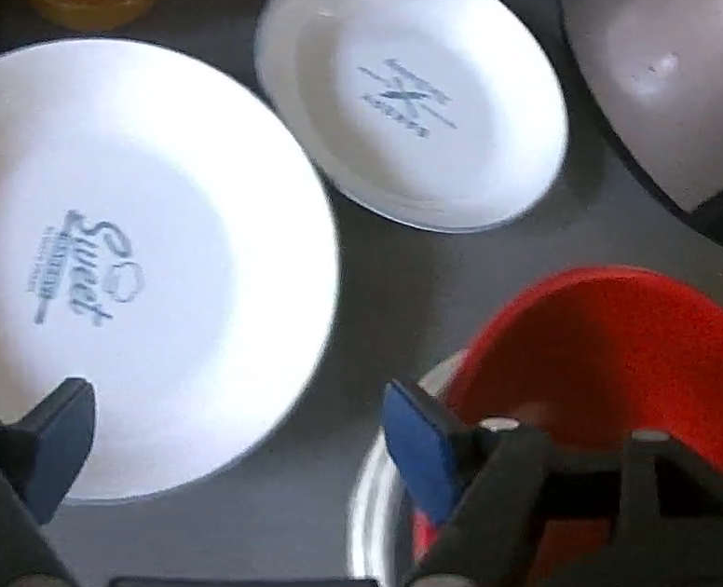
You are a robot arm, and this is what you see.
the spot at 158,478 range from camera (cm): 24.9
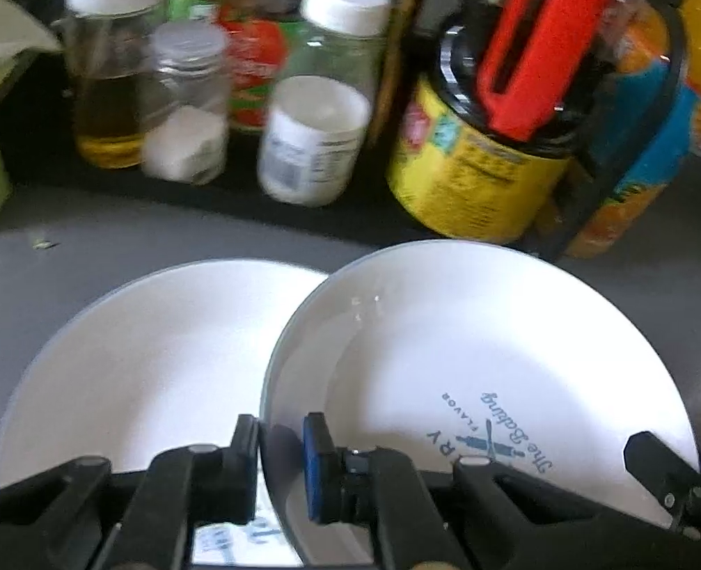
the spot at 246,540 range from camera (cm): 19.9
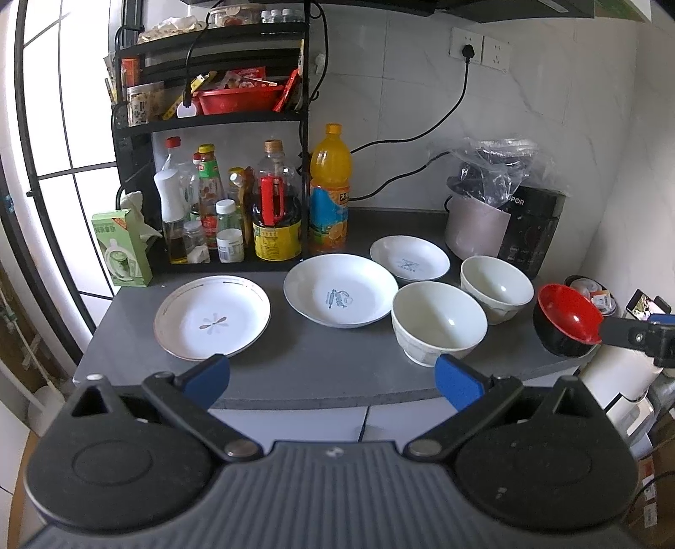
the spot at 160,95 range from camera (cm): 53.5
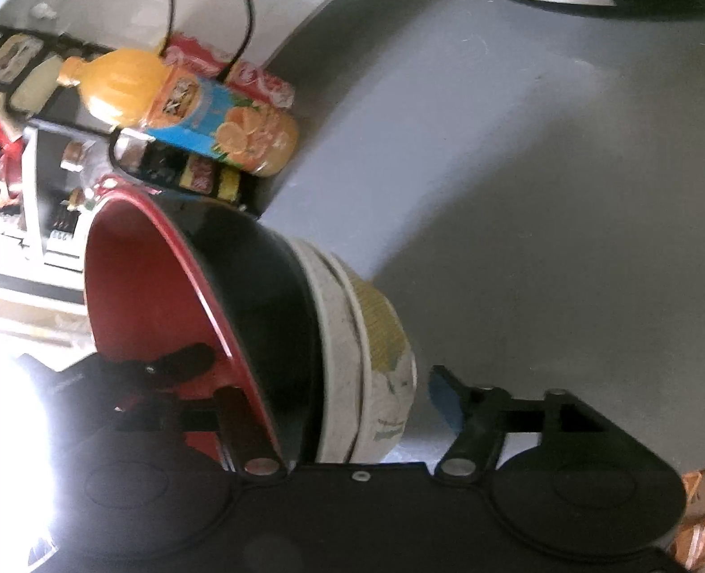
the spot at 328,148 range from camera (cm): 31.2
